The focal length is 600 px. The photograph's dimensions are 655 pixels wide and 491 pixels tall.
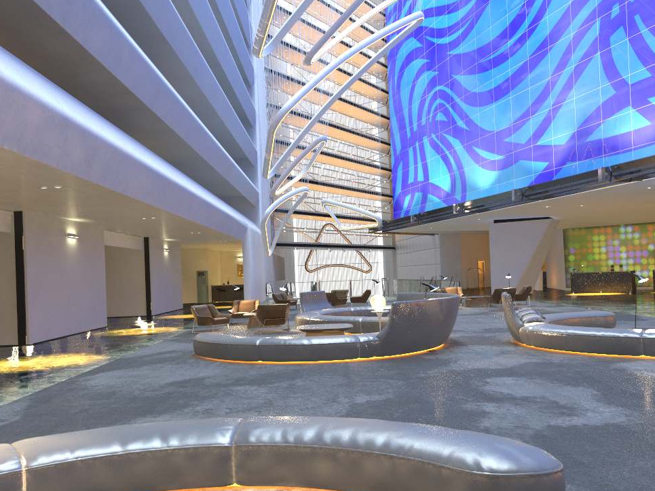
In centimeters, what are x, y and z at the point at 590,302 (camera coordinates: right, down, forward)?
(1027, 225, 2361)

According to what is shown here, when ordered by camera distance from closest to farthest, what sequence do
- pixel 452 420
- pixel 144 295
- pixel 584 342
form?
pixel 452 420 → pixel 584 342 → pixel 144 295

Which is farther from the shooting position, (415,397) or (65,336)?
(65,336)

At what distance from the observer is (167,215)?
58.8ft

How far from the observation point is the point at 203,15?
75.4ft

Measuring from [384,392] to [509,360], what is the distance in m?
3.14

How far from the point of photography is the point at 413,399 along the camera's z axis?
702 cm

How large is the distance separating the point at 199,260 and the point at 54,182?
27.4 m

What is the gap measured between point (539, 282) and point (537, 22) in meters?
16.7

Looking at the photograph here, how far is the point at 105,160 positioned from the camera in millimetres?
11728

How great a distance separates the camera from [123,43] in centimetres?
1290

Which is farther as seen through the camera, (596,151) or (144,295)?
(144,295)

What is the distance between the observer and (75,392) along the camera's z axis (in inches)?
325

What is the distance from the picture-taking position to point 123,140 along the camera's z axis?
13.1 m

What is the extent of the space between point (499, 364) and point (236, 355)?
14.5ft

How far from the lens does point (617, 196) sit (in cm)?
2417

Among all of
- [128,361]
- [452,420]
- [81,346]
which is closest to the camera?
[452,420]

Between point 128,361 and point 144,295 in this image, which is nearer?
point 128,361

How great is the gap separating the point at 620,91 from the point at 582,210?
8.24 meters

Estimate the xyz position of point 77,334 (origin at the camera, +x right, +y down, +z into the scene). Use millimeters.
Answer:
(-7495, 2671, 17820)

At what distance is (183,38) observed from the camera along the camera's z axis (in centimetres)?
1898

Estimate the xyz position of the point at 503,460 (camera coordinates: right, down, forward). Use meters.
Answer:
(1.01, 1.23, 3.43)

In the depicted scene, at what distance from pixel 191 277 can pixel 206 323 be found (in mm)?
22515
